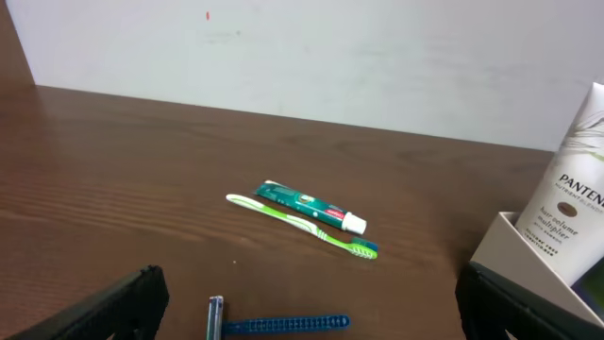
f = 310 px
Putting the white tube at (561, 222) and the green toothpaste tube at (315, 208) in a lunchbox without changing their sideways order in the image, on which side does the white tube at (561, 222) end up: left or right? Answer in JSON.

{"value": "right"}

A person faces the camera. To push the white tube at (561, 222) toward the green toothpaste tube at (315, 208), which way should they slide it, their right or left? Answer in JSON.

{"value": "right"}

